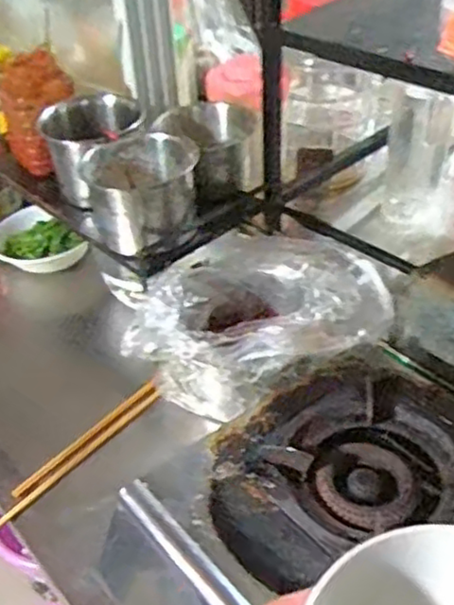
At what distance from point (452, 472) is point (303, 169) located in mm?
624

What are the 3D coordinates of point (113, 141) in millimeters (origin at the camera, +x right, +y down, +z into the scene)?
(-134, -190, 806)

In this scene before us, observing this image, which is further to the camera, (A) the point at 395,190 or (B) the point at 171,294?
(A) the point at 395,190

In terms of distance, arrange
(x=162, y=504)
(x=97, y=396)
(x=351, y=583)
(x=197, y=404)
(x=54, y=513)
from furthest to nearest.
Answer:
1. (x=97, y=396)
2. (x=197, y=404)
3. (x=54, y=513)
4. (x=162, y=504)
5. (x=351, y=583)

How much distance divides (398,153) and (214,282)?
400 millimetres

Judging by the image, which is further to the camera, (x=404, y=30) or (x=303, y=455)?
(x=404, y=30)

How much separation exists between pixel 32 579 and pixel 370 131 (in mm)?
977

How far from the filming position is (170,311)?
752 millimetres

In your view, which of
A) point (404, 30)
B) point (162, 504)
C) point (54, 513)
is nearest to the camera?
point (162, 504)

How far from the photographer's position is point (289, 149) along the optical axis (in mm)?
1156

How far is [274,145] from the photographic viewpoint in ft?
3.023

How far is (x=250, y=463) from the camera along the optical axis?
23.55 inches

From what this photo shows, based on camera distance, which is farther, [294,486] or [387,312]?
[387,312]

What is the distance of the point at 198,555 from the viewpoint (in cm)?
53.4

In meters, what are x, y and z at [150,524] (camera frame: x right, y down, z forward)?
(-0.064, 0.186, 0.556)

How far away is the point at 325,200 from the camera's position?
3.782 ft

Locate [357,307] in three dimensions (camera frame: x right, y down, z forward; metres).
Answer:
(0.142, 0.006, 0.758)

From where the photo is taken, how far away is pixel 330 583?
363mm

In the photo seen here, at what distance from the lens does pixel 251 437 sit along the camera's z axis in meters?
0.619

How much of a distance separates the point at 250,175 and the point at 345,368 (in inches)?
12.77

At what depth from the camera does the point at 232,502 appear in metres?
0.556

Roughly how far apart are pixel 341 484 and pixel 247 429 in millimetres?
97

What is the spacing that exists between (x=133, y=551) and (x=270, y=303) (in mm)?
404
